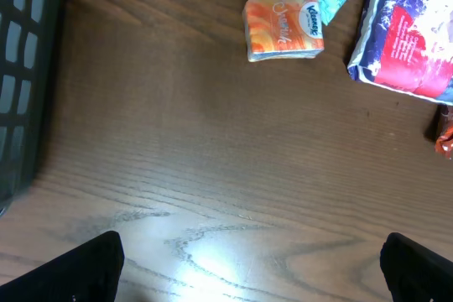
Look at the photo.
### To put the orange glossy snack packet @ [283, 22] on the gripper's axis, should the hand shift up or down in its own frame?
up

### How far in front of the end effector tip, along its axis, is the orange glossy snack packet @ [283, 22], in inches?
8.4

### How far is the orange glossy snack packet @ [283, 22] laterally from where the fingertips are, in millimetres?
31 to the right

